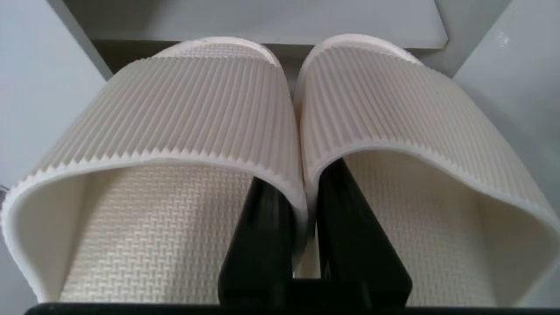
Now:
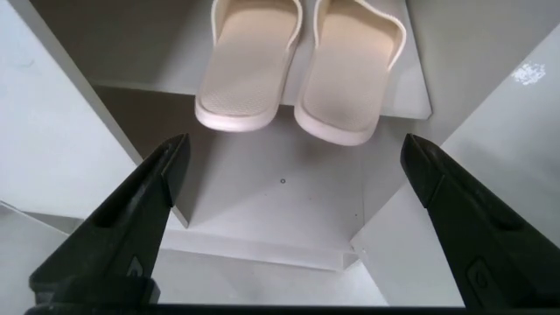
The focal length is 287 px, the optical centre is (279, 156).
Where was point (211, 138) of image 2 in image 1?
hidden
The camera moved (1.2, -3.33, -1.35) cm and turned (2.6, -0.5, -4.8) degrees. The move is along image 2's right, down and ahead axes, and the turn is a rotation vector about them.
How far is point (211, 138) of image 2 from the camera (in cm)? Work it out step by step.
Match in image 1: hidden, so can't triangulate
Depth ≈ 53.3 cm
